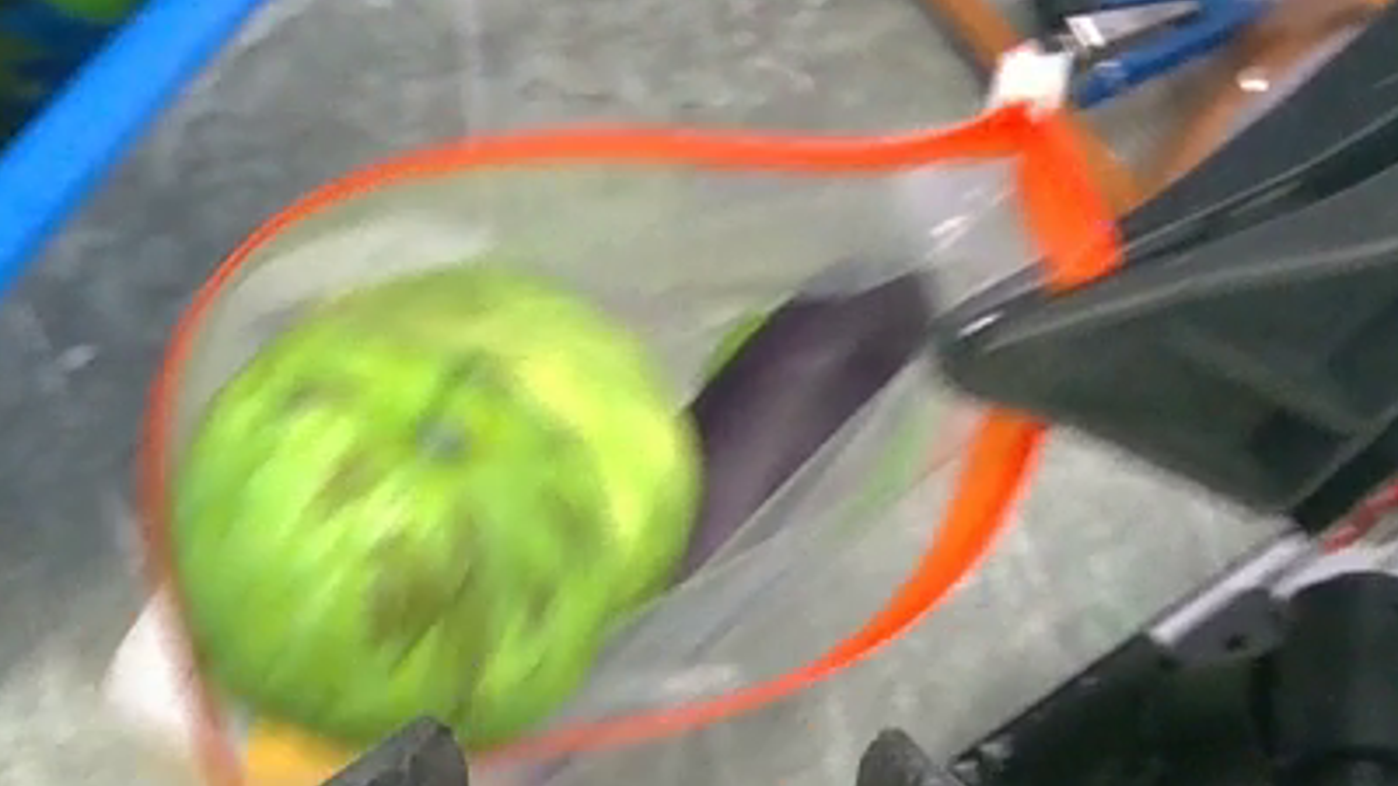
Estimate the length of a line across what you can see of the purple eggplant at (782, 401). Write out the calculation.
True size ~ 2.5 cm
Endpoints: (732, 349), (824, 445)
Size in pixels = sqrt((824 - 732)**2 + (445 - 349)**2) = 133 px
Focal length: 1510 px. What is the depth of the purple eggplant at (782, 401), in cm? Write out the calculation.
Distance = focal length * true size / size in pixels = 1510 * 2.5 / 133 = 28.4 cm
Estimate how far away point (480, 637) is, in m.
0.222
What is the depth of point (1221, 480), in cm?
27.8
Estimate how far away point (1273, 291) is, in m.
0.251
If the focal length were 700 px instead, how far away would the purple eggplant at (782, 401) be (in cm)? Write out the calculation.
Distance = focal length * true size / size in pixels = 700 * 2.5 / 133 = 13.2 cm
